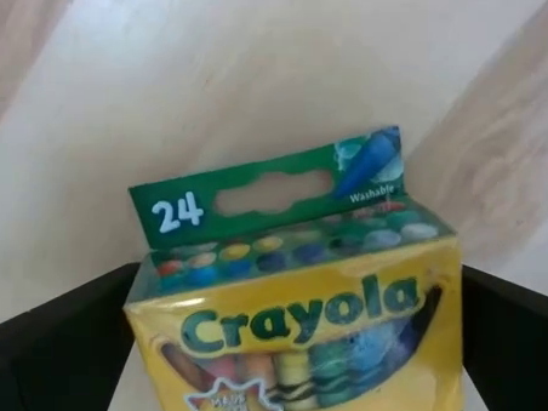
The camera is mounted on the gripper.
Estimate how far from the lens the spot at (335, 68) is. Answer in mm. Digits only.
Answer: 97
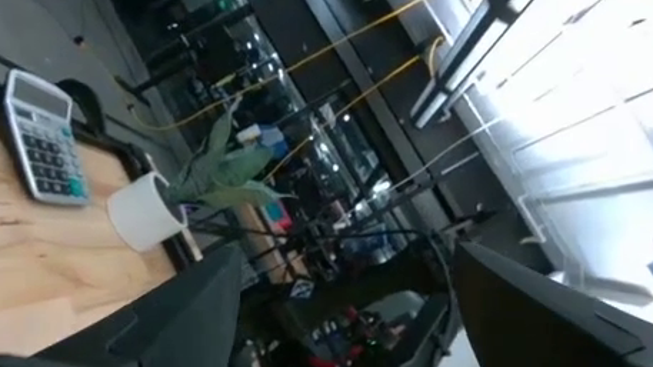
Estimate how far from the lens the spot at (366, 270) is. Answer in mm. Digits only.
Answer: 694
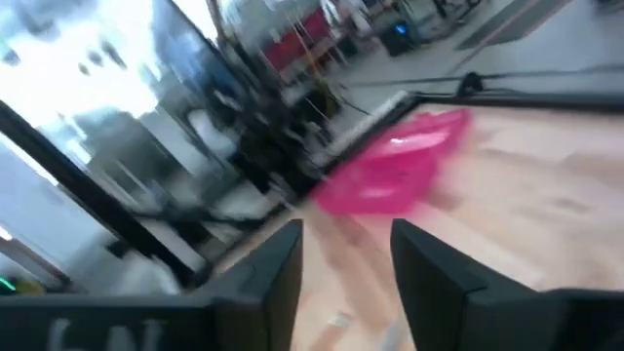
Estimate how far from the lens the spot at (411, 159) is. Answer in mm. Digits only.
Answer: 572
